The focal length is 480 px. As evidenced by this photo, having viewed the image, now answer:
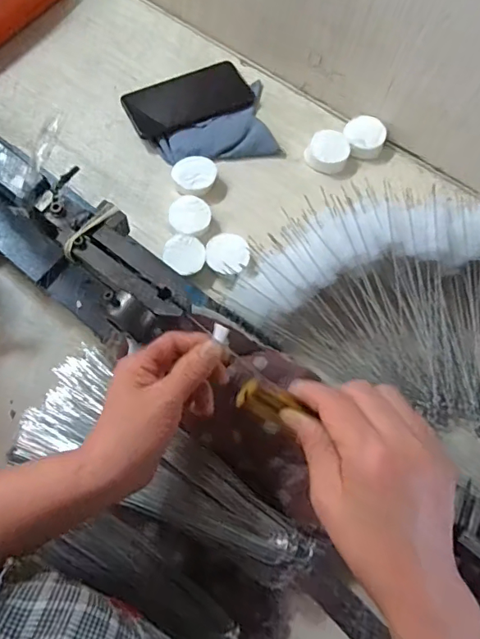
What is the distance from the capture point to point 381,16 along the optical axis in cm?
47.4

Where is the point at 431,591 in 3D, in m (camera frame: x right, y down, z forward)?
(0.094, 0.134, 0.276)

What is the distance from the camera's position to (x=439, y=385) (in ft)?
1.661

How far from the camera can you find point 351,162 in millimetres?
588

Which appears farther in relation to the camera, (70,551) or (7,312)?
(7,312)

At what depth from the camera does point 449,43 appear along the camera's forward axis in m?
0.464

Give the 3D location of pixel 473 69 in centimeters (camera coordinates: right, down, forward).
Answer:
(22.8, -24.9, 47.1)

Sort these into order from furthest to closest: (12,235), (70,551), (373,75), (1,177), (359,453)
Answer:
(373,75)
(12,235)
(70,551)
(1,177)
(359,453)

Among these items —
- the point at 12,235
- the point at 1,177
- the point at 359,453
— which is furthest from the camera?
the point at 12,235

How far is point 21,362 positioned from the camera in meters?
0.487

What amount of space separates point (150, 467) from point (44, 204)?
0.715 feet

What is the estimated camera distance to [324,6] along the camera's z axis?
49.7 centimetres

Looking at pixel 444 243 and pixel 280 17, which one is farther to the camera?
pixel 280 17

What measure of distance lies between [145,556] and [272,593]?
0.111 m

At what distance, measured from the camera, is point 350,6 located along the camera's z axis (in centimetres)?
48.3

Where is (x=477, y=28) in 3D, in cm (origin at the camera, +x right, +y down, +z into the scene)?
(21.9, -27.2, 43.9)

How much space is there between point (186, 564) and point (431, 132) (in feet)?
1.697

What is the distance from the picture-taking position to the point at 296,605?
45.7 centimetres

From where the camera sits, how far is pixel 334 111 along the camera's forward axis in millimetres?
605

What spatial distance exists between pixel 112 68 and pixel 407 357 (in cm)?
50.6

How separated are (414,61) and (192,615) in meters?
0.568

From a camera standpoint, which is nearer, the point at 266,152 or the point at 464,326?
the point at 464,326

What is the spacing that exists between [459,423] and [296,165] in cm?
32.5
